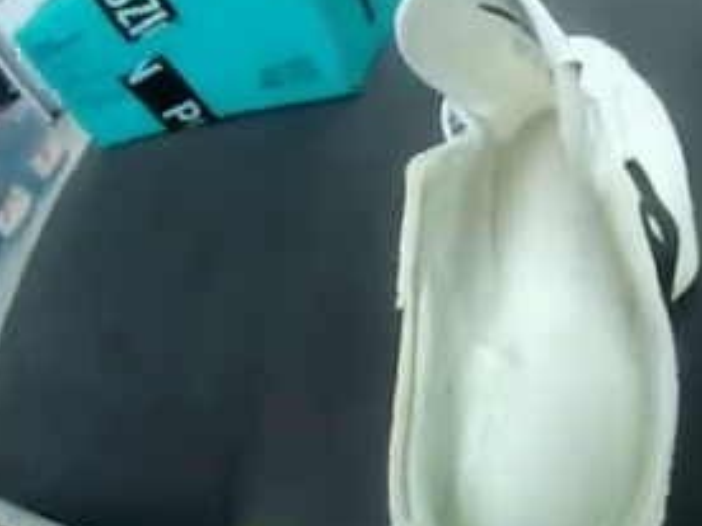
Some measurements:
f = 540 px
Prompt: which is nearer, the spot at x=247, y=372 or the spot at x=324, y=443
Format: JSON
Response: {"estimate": "spot at x=324, y=443"}

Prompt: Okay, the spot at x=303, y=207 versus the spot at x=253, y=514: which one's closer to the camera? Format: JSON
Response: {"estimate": "spot at x=253, y=514"}

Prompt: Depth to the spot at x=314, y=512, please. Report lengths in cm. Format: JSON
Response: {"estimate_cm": 22.5}

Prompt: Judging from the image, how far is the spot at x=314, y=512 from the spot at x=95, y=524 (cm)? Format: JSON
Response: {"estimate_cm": 15.5}

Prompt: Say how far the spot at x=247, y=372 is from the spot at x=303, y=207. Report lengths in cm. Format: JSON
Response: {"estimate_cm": 10.5}

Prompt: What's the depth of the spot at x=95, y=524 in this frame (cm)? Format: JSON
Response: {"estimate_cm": 27.1}

